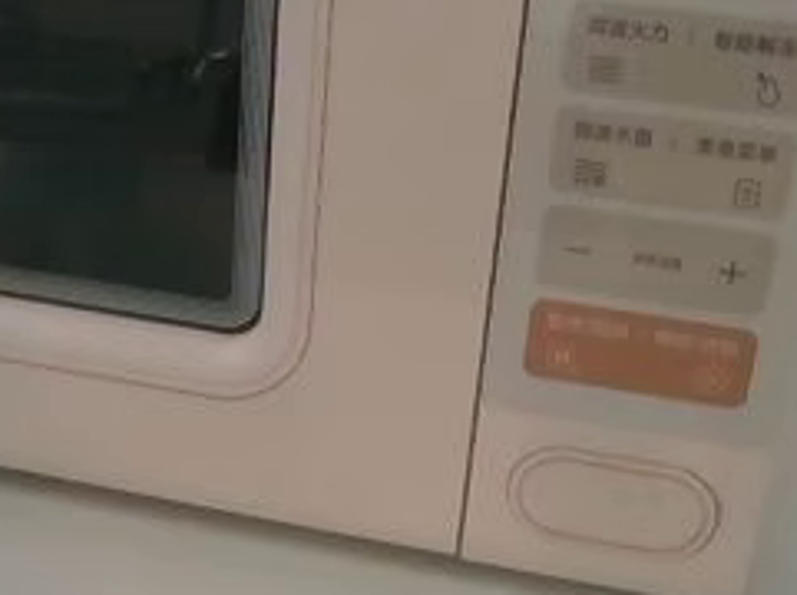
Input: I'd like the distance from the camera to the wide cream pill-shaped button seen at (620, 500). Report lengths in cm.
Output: Approximately 35.8 centimeters
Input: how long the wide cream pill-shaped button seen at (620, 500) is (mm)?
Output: Approximately 57 millimeters
